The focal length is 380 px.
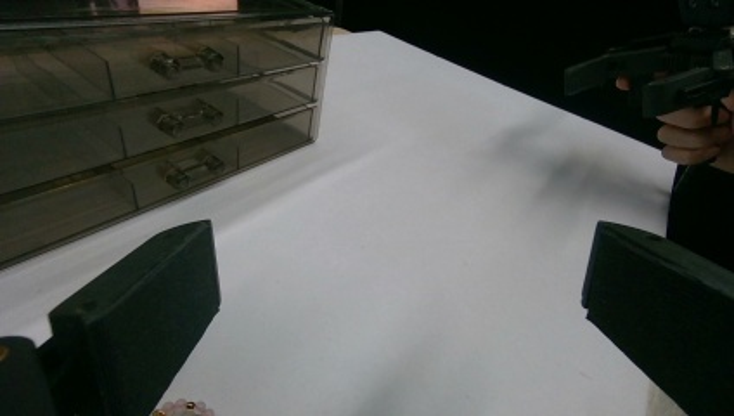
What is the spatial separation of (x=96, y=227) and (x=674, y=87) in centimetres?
36.8

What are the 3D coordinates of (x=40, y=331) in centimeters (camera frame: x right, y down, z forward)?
(-14.1, 5.3, 16.1)

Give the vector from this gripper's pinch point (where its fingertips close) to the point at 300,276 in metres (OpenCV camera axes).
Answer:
(-0.048, 0.031, 0.101)

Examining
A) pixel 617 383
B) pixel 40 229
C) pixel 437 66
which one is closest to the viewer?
pixel 40 229

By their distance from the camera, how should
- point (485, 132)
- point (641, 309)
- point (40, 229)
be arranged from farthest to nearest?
point (485, 132) > point (40, 229) > point (641, 309)

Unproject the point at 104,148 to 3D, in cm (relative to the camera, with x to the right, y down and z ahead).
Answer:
(-13.0, -3.0, 18.4)

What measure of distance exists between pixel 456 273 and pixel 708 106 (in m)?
0.26

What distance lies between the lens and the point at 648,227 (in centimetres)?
34.0

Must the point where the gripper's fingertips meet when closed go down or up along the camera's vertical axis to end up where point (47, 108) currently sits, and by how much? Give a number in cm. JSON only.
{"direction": "up", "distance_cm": 5.0}

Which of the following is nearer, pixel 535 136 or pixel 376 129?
pixel 376 129

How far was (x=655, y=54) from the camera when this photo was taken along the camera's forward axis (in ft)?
1.02

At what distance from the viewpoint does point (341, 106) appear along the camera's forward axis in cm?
39.7

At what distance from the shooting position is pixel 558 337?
0.723ft

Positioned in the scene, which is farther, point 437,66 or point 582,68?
point 437,66

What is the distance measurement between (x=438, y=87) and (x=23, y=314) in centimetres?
46.9

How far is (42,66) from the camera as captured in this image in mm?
148

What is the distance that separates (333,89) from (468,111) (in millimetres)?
167

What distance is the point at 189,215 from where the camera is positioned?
0.23 m

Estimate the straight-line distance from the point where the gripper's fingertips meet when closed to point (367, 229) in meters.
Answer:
0.14

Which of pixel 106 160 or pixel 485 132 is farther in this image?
pixel 485 132

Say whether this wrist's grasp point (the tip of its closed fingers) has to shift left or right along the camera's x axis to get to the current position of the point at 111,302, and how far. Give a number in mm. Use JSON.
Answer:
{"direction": "left", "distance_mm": 48}

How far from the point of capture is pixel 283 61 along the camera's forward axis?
24.8cm

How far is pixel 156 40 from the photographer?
6.97 inches

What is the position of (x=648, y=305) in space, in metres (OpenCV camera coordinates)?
(0.053, 0.019, 0.071)

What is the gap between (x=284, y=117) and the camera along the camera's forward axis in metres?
0.28

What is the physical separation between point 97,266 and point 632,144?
59.2 cm

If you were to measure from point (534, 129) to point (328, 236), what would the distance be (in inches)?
13.46
